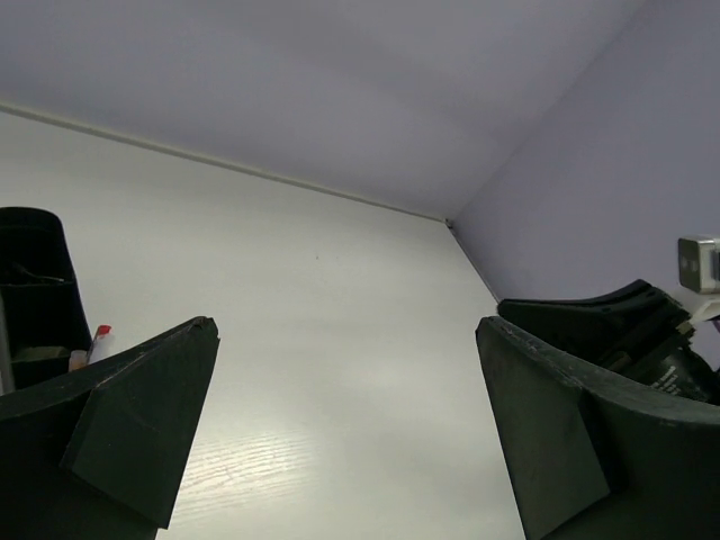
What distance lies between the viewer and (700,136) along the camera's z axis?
2.469 ft

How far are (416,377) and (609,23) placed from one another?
78.9 cm

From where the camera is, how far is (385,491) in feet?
1.639

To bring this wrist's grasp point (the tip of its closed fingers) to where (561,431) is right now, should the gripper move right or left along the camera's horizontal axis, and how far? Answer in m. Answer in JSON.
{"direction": "right", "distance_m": 0.047}

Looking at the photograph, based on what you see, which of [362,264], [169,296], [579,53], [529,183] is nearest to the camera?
[169,296]

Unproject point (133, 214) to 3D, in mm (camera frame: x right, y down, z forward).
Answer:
(-301, -81, 572)

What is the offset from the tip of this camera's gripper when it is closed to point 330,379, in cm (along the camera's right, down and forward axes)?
(-3.6, 11.6, 41.6)

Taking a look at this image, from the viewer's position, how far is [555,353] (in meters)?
0.105

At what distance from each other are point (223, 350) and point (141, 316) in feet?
0.315

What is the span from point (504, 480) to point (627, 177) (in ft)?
2.030

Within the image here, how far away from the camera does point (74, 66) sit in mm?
613

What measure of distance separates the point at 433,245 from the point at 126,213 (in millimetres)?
626

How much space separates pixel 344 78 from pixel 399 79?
0.354ft

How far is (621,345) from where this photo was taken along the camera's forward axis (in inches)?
12.57

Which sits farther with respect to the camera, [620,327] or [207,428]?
[207,428]

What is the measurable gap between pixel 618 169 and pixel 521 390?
2.993 ft

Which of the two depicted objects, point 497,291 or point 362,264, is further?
point 497,291

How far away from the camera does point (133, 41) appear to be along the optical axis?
614mm

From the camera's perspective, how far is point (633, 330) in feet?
1.039

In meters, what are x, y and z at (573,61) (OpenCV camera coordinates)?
(0.435, -0.446, 0.903)

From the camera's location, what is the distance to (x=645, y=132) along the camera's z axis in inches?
32.48

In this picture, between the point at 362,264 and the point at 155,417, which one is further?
the point at 362,264

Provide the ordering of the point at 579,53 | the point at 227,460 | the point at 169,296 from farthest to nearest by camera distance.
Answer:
the point at 579,53 → the point at 169,296 → the point at 227,460

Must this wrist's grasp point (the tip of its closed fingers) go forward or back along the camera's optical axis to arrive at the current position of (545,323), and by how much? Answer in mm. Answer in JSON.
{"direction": "forward", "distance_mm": 195}

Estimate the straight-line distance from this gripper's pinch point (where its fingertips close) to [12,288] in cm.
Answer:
31.5

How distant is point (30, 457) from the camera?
6.8cm

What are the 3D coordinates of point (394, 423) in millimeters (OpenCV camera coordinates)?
(41, 192, 574)
